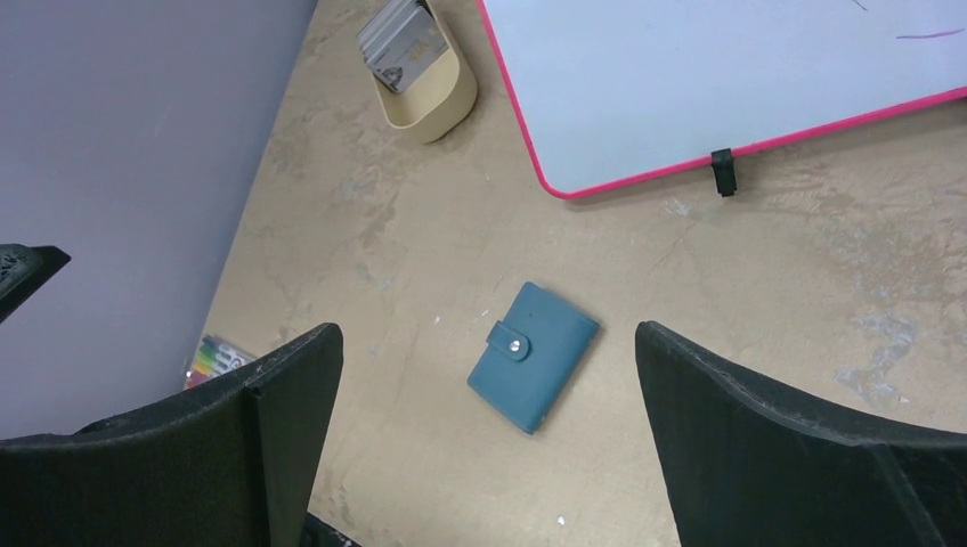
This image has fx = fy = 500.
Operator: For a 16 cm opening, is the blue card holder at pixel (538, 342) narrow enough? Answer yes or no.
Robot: Yes.
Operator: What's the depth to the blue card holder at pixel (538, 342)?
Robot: About 15.9 in.
